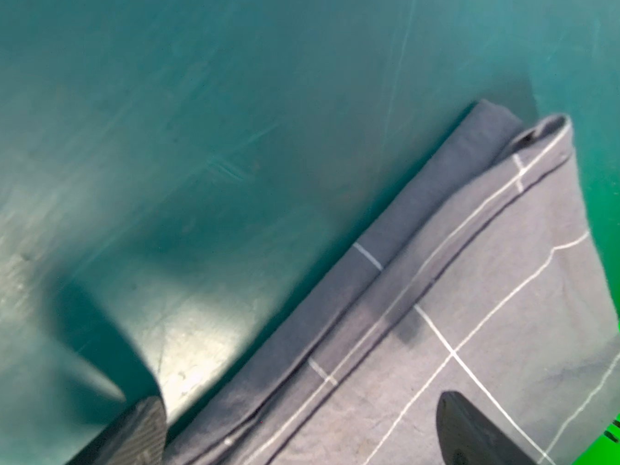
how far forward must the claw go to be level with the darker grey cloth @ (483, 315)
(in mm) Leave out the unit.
29
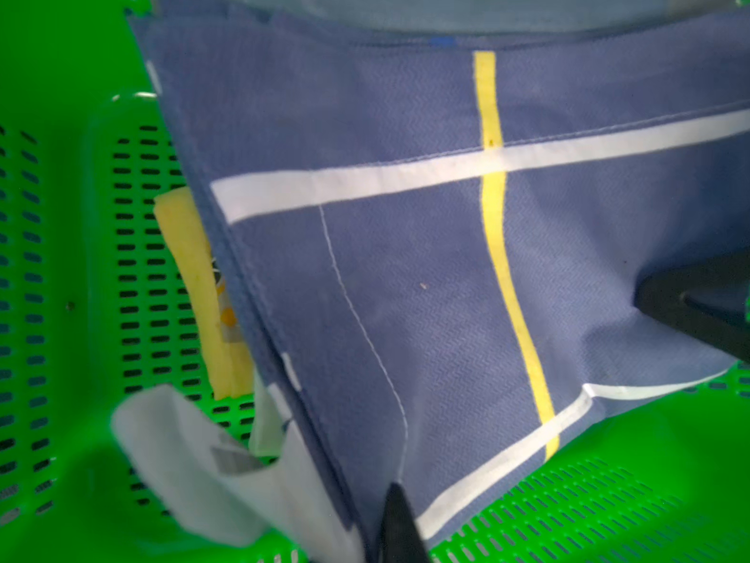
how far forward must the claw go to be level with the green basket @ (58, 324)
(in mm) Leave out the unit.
48
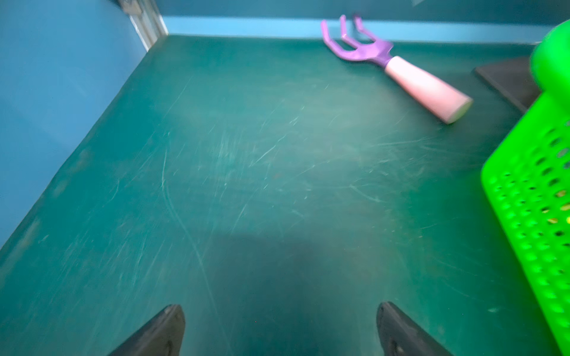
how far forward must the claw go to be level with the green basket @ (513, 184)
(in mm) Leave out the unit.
68
